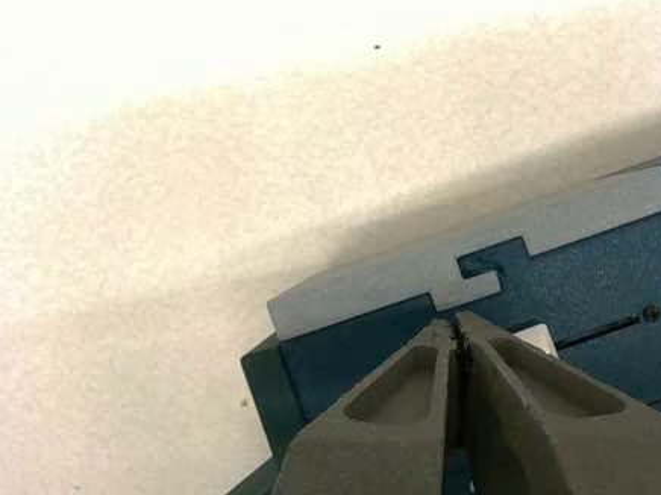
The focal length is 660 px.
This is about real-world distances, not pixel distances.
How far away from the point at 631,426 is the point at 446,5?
0.192 metres

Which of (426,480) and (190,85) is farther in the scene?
(190,85)

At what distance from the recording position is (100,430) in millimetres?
258

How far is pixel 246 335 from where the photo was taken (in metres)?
0.251

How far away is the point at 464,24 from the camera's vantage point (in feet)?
0.775

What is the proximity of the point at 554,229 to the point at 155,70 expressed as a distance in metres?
0.166

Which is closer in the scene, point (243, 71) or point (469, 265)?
point (469, 265)

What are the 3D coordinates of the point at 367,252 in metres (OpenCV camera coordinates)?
(0.014, 0.002, 0.244)

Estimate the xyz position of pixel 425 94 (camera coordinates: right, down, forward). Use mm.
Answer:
(35, -57, 239)

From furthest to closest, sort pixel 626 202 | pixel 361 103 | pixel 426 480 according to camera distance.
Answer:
1. pixel 361 103
2. pixel 626 202
3. pixel 426 480

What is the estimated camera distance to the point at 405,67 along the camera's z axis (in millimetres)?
240

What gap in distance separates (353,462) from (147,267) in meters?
0.189

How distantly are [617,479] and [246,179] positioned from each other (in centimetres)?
19.5

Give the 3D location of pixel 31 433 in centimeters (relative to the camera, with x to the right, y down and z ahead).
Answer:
(-11.1, 7.0, 26.1)

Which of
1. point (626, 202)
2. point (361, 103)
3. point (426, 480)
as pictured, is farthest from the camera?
point (361, 103)

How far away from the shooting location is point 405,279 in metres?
0.154

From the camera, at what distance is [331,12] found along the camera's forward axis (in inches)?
9.52

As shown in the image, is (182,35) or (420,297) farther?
(182,35)

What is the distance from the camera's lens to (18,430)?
26.2cm

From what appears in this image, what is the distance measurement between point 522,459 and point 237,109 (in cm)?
18.7

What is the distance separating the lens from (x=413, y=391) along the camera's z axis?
3.92 inches

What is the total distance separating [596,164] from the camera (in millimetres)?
233

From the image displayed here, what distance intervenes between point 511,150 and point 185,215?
0.123 m
